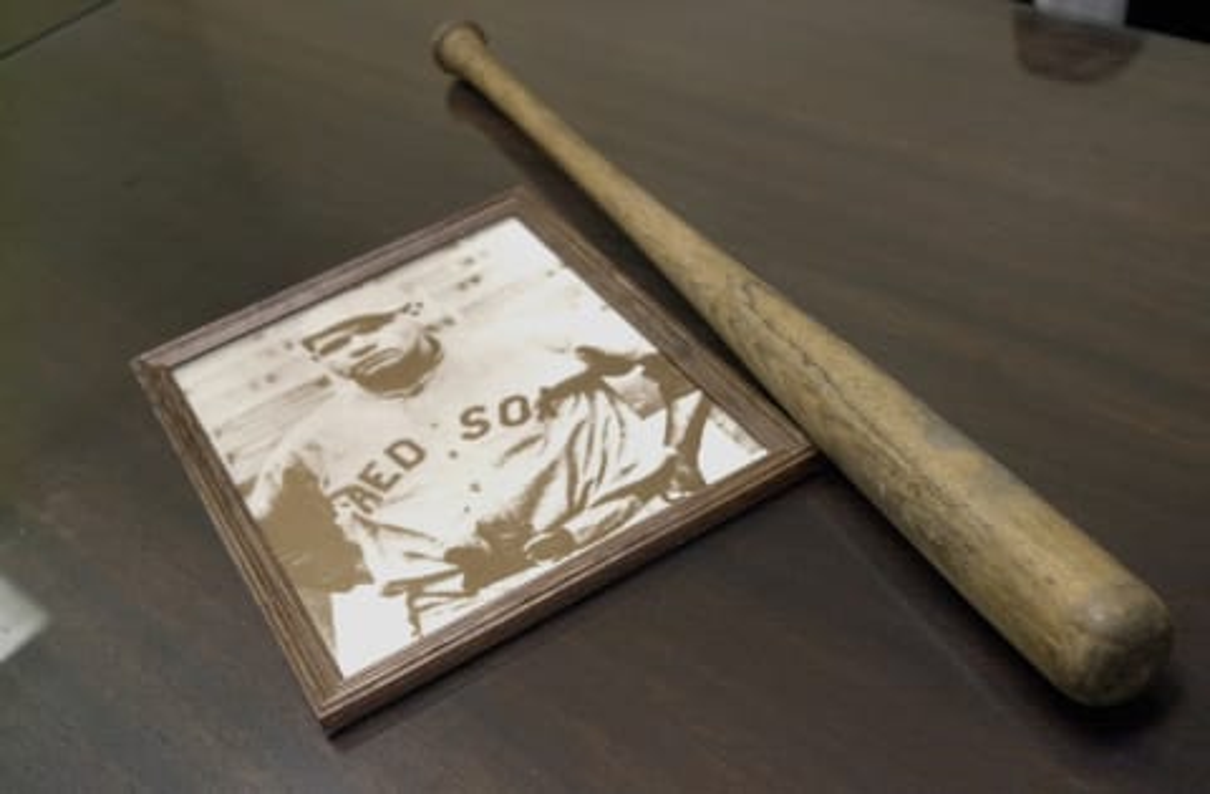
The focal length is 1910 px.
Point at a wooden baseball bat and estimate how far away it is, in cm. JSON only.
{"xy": [878, 432], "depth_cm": 125.3}
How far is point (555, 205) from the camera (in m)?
1.620
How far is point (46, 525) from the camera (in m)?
1.410
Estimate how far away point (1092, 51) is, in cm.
164.1
